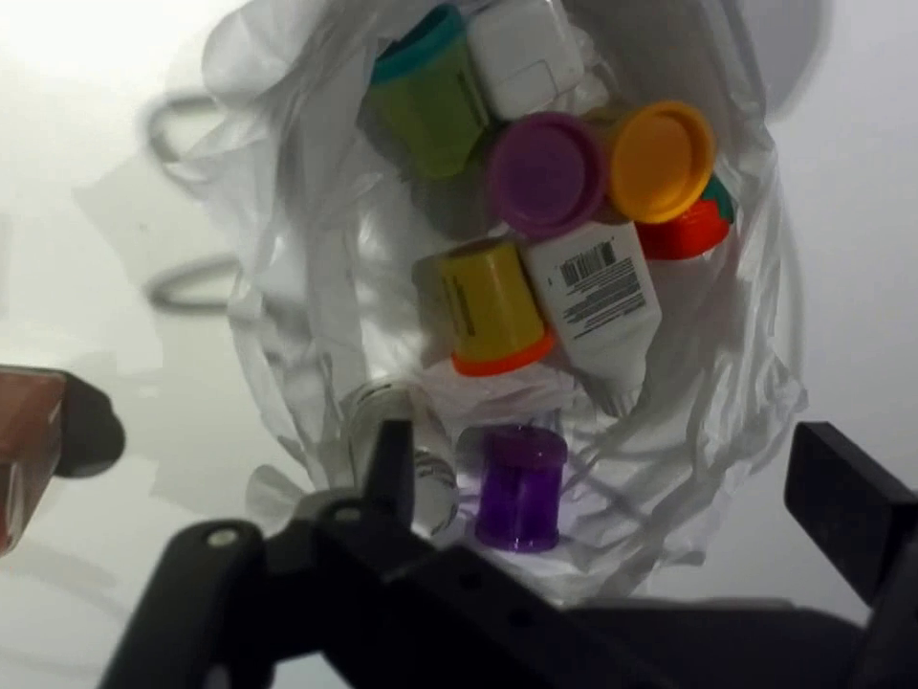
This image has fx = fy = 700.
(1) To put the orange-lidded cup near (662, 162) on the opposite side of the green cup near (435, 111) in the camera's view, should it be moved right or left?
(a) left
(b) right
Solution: (a)
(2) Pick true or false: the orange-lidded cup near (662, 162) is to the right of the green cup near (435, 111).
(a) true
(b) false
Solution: (a)
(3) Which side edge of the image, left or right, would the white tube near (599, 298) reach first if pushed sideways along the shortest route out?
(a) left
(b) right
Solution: (b)
